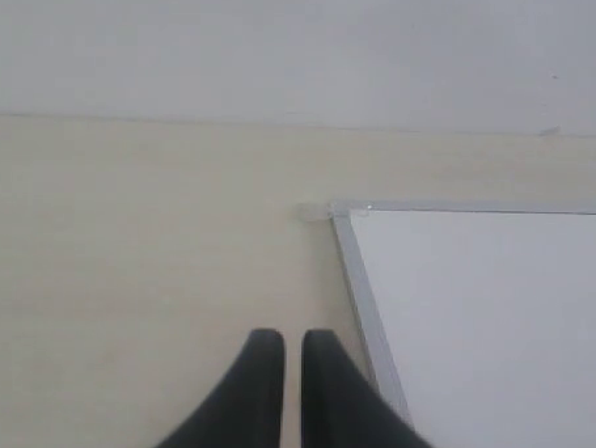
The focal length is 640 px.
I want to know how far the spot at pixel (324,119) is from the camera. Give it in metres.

The camera is 0.695 m from the spot at pixel (324,119).

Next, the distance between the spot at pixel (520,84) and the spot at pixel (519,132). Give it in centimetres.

Somewhere around 5.4 cm.

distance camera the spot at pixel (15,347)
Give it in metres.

Its depth is about 0.388 m.

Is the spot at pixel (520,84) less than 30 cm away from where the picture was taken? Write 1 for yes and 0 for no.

0

